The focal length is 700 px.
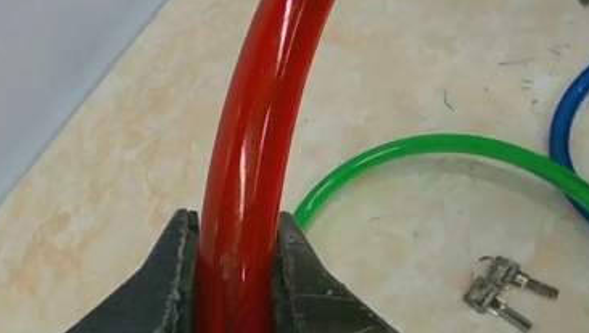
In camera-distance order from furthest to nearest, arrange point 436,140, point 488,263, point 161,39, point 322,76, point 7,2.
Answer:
1. point 161,39
2. point 7,2
3. point 322,76
4. point 436,140
5. point 488,263

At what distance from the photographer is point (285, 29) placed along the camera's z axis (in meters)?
0.119

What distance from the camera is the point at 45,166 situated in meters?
0.640

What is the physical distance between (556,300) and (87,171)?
15.68 inches

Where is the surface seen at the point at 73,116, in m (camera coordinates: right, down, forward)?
(-0.218, -0.049, 0.668)

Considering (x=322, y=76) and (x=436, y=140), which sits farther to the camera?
(x=322, y=76)

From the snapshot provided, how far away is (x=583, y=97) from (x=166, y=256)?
0.413 metres

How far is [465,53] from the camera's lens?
52.7 cm

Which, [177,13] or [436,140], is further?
[177,13]

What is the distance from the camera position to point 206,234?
112mm

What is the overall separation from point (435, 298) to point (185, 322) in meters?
0.353

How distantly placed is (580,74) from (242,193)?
42.4 centimetres

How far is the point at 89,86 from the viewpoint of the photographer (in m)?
0.686

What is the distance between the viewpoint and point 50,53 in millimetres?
665

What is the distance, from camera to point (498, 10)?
538mm

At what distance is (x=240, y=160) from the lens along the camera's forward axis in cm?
11.3

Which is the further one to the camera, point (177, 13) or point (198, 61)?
point (177, 13)

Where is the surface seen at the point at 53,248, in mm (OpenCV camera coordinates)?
(-203, 69, 574)

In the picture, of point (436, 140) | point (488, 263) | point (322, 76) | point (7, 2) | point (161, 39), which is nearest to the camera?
point (488, 263)

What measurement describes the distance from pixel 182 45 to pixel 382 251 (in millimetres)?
313

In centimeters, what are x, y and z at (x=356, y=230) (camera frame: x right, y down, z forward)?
(4.1, 4.3, 47.6)

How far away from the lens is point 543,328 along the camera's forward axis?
15.63 inches
